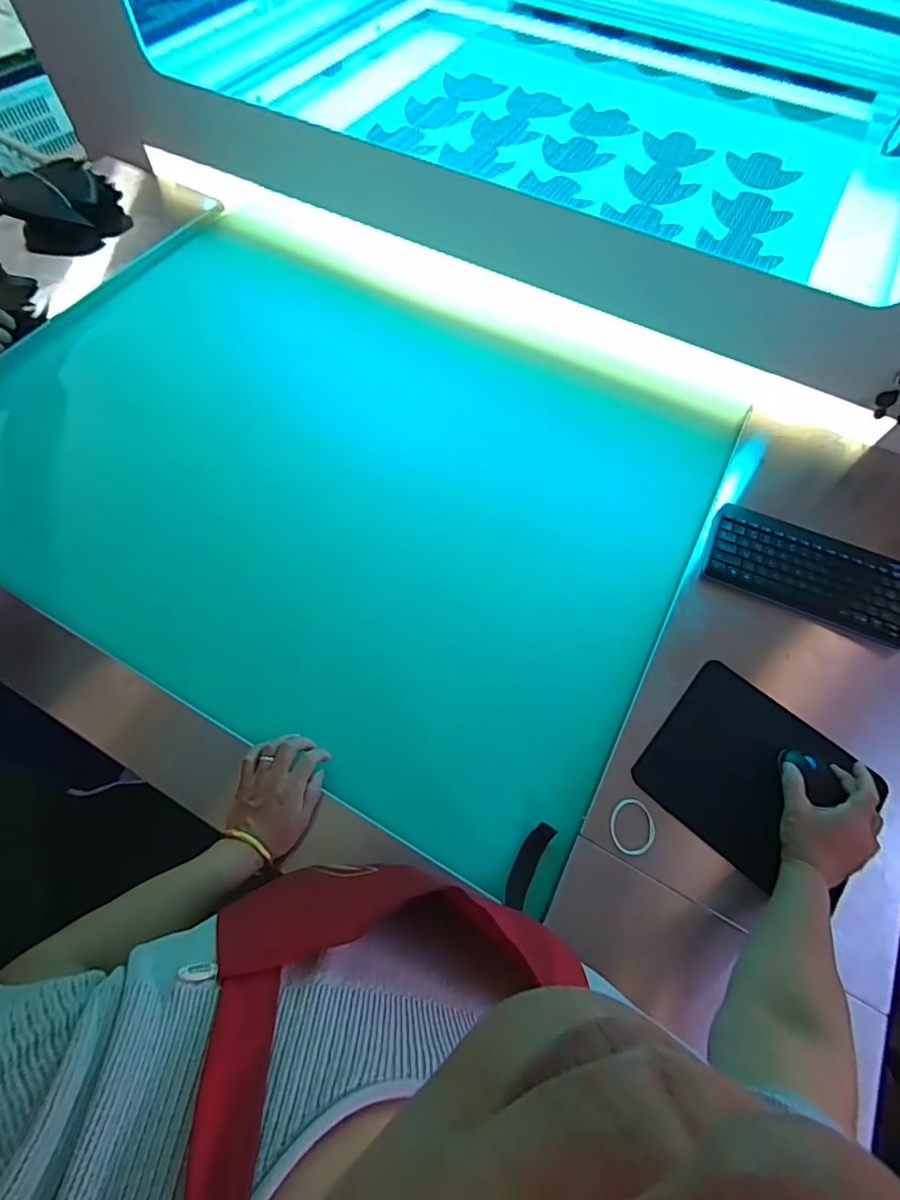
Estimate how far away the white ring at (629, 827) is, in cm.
58.9
